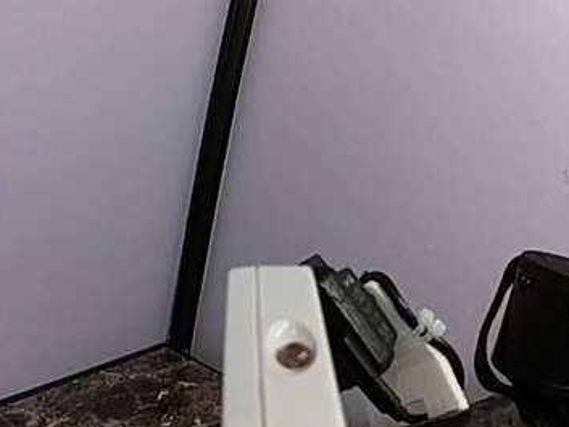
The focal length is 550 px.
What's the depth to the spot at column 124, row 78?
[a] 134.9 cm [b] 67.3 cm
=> b
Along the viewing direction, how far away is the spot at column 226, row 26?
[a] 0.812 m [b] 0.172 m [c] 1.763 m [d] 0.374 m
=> a
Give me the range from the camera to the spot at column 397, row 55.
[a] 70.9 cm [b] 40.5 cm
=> a
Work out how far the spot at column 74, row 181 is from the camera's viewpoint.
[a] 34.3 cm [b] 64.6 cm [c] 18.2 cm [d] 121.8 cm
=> b
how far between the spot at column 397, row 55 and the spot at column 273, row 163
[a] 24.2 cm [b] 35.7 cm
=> a
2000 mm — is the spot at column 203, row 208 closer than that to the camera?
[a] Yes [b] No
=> a
